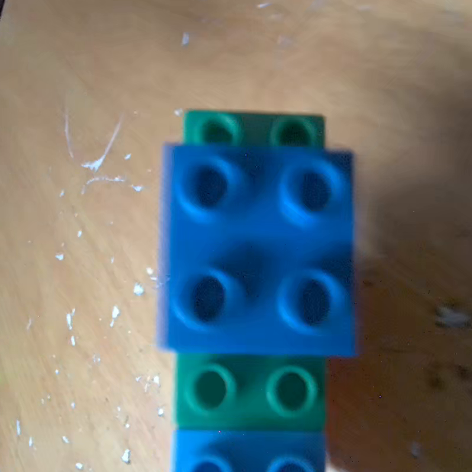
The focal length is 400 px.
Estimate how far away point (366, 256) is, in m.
0.133
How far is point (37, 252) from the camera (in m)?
0.313
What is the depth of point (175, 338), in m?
0.071
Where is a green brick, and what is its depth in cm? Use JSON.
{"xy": [209, 128], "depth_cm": 8.5}
